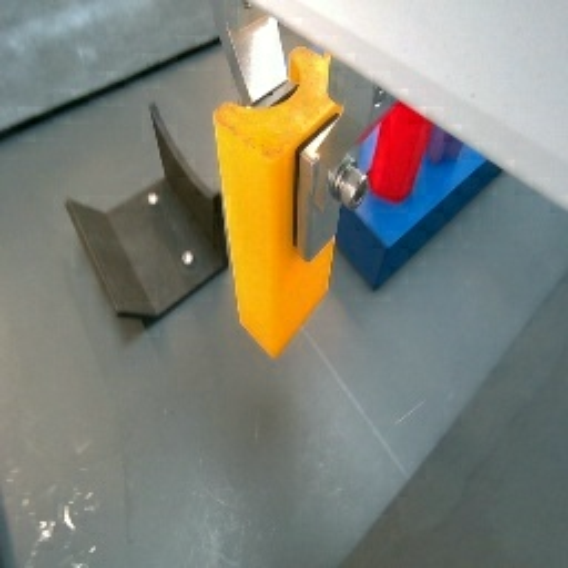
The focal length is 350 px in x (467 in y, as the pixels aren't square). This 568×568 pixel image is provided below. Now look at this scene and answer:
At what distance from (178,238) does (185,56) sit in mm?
276

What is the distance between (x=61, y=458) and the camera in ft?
0.85

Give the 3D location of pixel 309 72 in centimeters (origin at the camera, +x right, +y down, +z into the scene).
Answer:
(1.3, -6.6, 14.4)

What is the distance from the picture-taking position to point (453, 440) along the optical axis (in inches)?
10.10

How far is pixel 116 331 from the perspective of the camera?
30.9 centimetres

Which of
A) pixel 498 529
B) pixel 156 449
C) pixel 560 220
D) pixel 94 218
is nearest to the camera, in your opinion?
pixel 498 529

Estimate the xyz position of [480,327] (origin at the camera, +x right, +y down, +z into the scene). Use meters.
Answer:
(0.188, 0.030, 0.319)

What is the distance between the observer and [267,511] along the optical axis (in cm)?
24.8

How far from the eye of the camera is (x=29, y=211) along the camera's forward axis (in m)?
0.37

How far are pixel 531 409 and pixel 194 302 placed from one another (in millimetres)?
276

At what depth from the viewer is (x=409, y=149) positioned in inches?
11.07

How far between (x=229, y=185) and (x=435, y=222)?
0.27 metres

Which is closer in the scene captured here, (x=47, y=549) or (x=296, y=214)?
(x=296, y=214)

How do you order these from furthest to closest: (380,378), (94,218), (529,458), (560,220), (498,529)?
1. (560,220)
2. (94,218)
3. (380,378)
4. (529,458)
5. (498,529)

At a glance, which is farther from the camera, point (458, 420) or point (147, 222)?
point (147, 222)

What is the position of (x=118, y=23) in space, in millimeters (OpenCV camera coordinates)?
(-215, -265, 464)

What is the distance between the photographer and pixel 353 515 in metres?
0.25

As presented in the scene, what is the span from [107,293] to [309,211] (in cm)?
21.5

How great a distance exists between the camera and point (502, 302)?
33.2cm

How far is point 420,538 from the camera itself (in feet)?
0.70

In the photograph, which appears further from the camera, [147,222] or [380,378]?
[147,222]

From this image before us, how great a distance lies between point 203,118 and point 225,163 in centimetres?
34.5

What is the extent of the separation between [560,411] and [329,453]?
15.8cm
